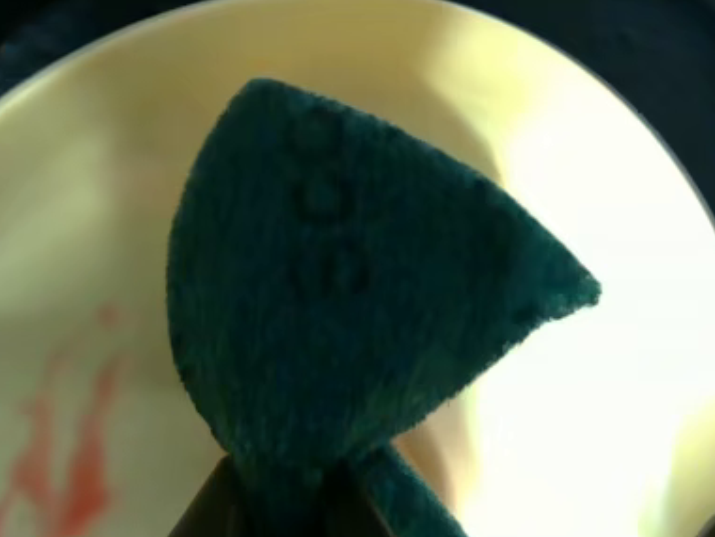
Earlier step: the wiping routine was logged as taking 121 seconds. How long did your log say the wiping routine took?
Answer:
121 seconds
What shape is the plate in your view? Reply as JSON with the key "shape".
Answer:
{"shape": "round"}
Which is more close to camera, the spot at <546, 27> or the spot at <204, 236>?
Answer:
The spot at <204, 236>.
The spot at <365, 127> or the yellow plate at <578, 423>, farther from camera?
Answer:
The yellow plate at <578, 423>.
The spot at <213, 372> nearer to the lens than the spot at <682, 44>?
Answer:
Yes.
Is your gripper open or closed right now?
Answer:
Closed on the cloth
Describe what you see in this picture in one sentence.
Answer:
A dark teal cloth is pinched in my gripper above a shiny, cream-coloured round plate with red smears on it, against a dark background.
